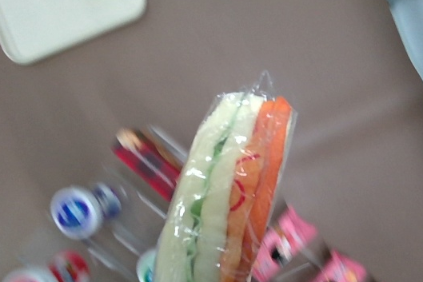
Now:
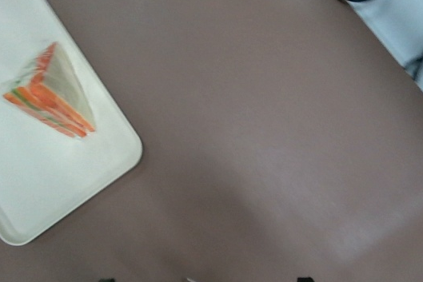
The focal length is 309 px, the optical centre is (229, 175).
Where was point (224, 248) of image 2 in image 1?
[193, 108]
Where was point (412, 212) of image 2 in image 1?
[354, 118]
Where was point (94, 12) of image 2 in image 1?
out of view
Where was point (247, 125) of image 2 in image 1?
[239, 8]
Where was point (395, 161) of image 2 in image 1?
[353, 72]
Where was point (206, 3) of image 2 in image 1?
out of view
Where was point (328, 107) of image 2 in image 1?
[311, 10]
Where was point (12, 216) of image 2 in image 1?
[15, 36]
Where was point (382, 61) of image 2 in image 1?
out of view
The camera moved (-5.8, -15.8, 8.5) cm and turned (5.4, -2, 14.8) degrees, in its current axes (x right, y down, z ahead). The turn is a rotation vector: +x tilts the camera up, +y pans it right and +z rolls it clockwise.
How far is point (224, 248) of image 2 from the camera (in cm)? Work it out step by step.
In image 1: (193, 108)
Lens distortion: small
Corrected for the turn = (193, 108) rotated by (-5.4, 2, -14.8) degrees = (192, 148)
Disparity in y = 148 - 248 = -100 px
Pixels from centre = 148 - 175 = -27 px
Depth = (focal length · move down - pixels from centre · move ahead) / disparity = (309 · (-15.8) - (-27) · 8.5) / (-100) = (-4882.2 - (-229.5)) / (-100) = -4652.7 / (-100) = 46.5 cm
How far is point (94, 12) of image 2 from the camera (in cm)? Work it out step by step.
In image 1: out of view, so can't triangulate
Depth by eye ≈ 47.6 cm
